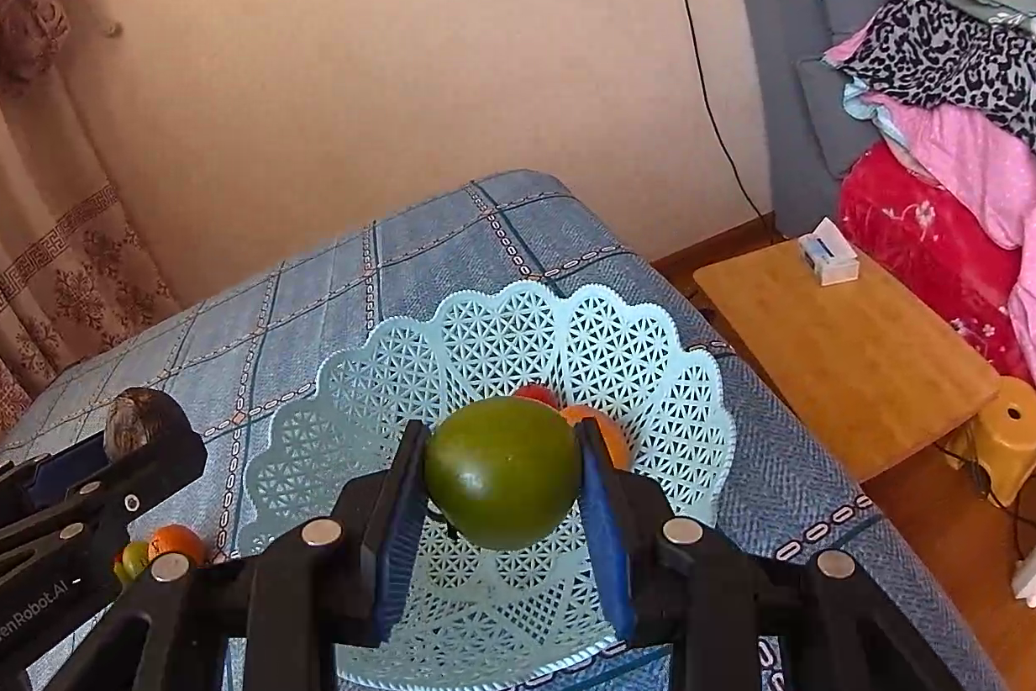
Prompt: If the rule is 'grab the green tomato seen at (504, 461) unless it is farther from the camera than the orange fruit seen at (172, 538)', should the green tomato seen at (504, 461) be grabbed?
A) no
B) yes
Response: B) yes

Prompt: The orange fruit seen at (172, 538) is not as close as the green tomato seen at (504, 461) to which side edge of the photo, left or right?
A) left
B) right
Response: B) right

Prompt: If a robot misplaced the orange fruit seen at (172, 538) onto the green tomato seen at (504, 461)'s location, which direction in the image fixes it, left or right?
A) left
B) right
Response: A) left

